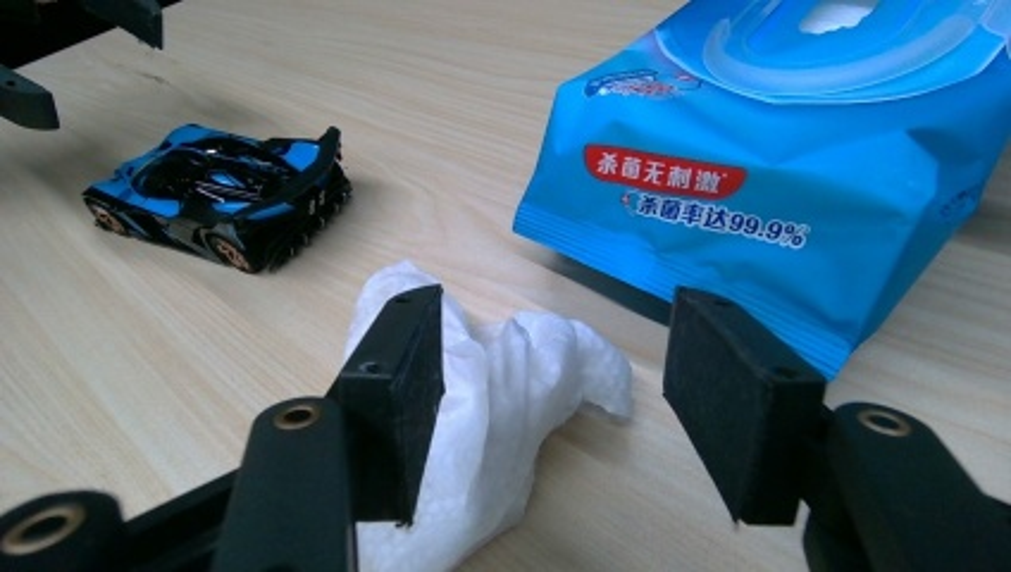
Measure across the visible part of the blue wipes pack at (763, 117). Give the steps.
True span ≈ 12.7 cm
Opposite edges: (623, 52), (971, 213)
Span in pixels = √((971 - 623)² + (213 - 52)²) = 383 px
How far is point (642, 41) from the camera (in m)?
0.212
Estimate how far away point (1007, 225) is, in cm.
18.0
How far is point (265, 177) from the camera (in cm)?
22.4
